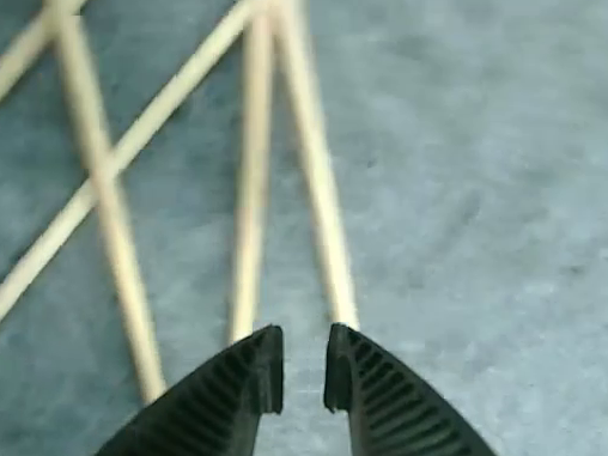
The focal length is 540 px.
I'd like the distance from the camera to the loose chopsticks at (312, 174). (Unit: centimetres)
Close to 16.2 centimetres.
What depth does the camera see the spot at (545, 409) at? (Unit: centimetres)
Looks like 18.4 centimetres.
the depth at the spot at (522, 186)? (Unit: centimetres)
I'd estimate 17.1 centimetres.
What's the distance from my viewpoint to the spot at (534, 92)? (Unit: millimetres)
It's roughly 167 millimetres from the lens.
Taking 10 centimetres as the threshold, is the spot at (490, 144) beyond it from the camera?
yes
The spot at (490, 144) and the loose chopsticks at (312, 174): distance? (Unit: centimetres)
Somewhere around 5.6 centimetres.
